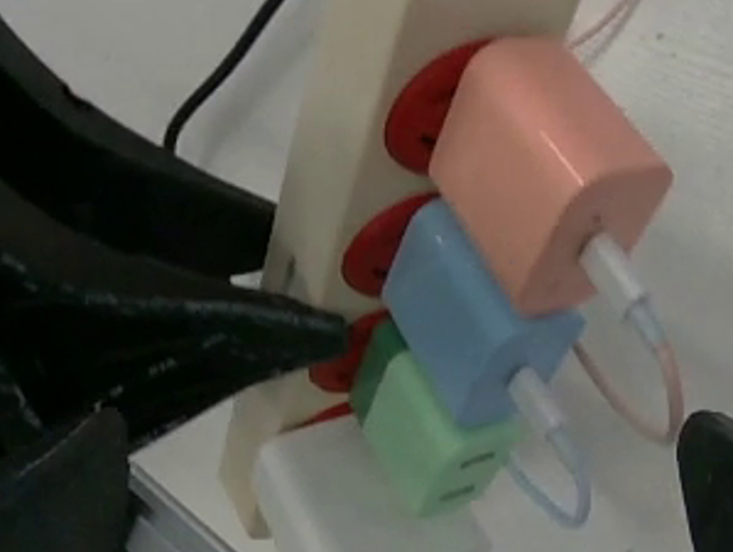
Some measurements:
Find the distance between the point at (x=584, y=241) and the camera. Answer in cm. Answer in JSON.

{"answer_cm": 19.3}

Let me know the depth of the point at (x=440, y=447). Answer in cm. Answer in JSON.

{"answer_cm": 24.3}

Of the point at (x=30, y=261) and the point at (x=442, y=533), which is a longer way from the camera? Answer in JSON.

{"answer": "point at (x=442, y=533)"}

